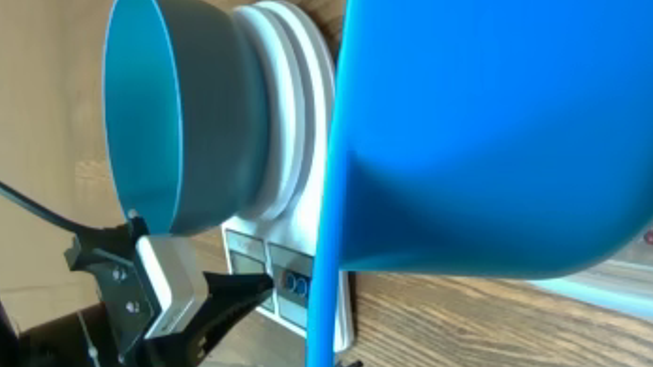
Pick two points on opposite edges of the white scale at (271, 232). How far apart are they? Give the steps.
Actual size ≈ 22.0 cm
Opposite edges: (269, 317), (286, 3)
Apparent size = √((286 - 269)² + (317 - 3)²) = 314 px
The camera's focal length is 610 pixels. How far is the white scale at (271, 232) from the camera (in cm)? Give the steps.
Depth = focal length × actual size / apparent size = 610 × 22.0 / 314 = 42.7 cm
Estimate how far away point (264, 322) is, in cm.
48.8
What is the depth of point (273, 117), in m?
0.354
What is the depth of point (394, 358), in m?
0.349
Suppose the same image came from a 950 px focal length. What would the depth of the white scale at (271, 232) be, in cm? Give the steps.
Depth = focal length × actual size / apparent size = 950 × 22.0 / 314 = 66.6 cm
